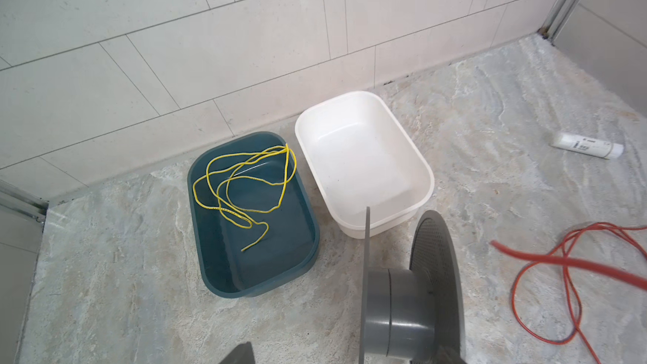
Operator: What depth does the camera see the white bin seen at column 369, row 166 at? (in millimetres) Just the number.
Robot: 454
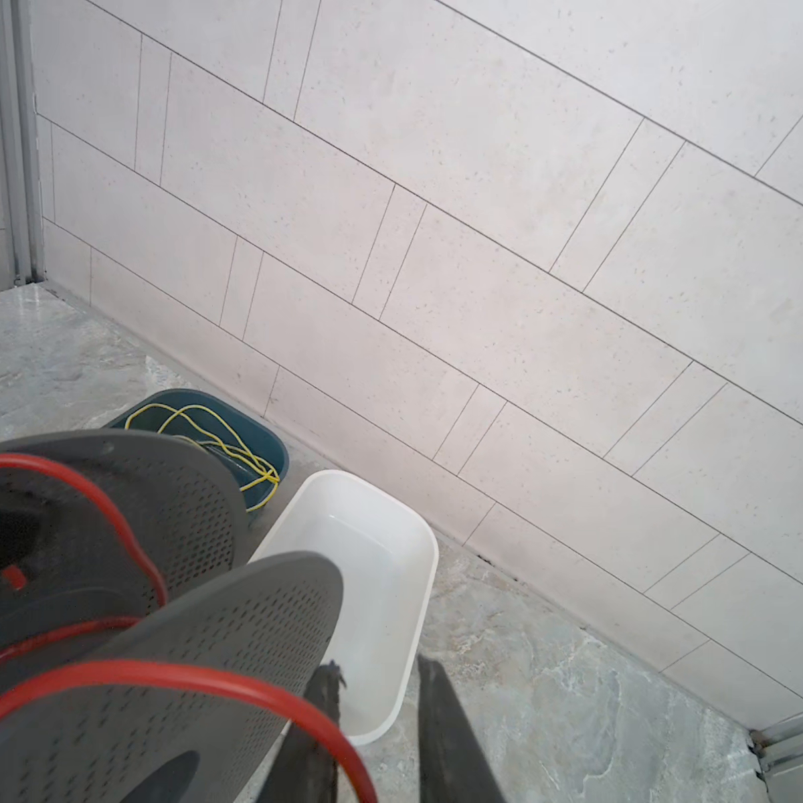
Operator: What depth does the camera see the blue bin seen at column 262, row 441 at? (in millimetres) Just the number.
Robot: 509
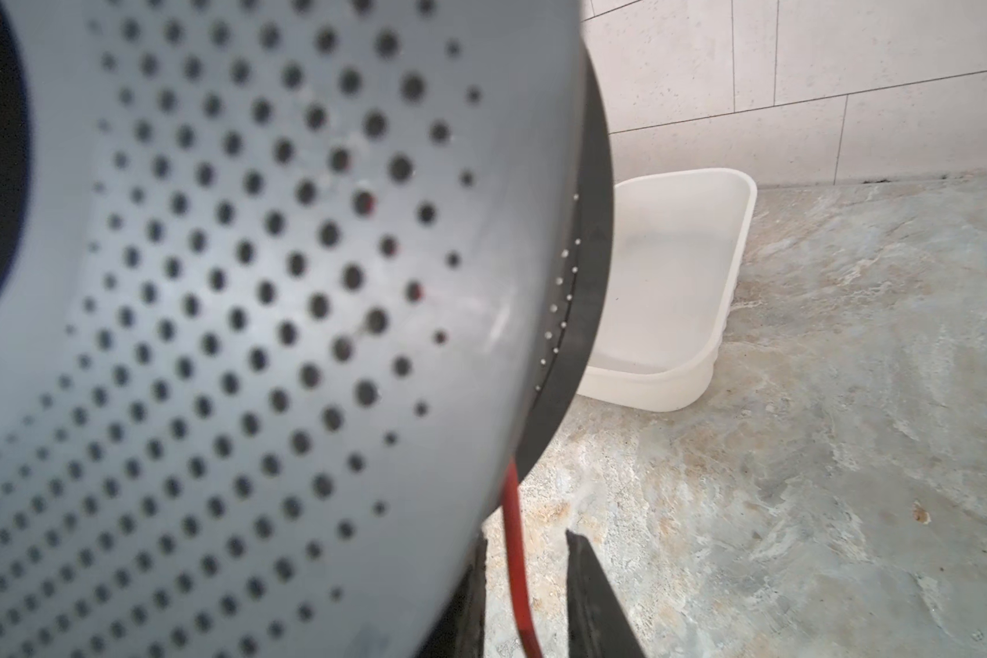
Operator: What depth does the camera see the white bin seen at column 683, row 214 at? (in millimetres) Just the number.
Robot: 429
